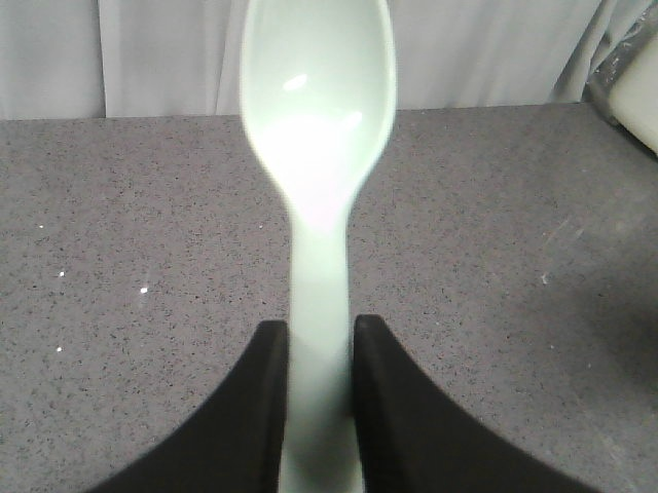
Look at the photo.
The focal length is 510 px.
In camera coordinates, pixel (582, 272) has a depth of 61.5 cm.
In camera coordinates, the pale mint-green spoon seen at (319, 124) has a depth of 13.4 cm.
In camera coordinates, pixel (24, 359) has a depth of 40.7 cm.
